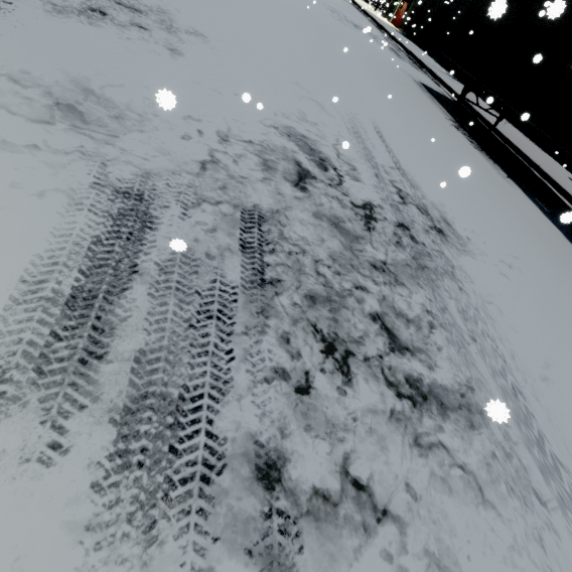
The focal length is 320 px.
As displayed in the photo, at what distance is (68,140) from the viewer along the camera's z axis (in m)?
2.81

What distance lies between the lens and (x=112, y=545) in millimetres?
1299

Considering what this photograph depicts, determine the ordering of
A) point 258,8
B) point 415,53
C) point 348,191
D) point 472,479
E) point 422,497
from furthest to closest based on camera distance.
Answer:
point 415,53 → point 258,8 → point 348,191 → point 472,479 → point 422,497

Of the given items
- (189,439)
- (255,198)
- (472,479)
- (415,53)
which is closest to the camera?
(189,439)

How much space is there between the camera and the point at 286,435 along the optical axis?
190 cm

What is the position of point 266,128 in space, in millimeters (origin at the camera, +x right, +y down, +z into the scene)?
(-282, -2240, 4681)

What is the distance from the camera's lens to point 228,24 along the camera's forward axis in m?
7.59

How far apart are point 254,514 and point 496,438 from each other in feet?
7.04

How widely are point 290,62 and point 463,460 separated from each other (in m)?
8.52

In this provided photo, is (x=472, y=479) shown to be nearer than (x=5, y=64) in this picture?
Yes

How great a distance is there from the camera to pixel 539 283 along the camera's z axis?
526 centimetres

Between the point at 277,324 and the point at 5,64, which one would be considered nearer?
the point at 277,324

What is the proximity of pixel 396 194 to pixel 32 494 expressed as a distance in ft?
17.3

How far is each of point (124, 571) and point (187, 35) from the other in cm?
734

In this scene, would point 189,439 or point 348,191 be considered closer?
point 189,439

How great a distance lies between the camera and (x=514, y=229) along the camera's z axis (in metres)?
6.65

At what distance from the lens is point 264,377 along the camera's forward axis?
2089 millimetres

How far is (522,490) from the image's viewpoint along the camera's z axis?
7.74 feet

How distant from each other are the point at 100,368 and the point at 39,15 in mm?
4837

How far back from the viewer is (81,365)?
170 cm

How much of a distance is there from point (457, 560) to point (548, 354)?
3.04m

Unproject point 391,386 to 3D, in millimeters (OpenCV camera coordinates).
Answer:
(825, 790, 2503)

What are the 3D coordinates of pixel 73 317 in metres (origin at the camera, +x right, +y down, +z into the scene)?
(-1.22, 0.18, 1.85)
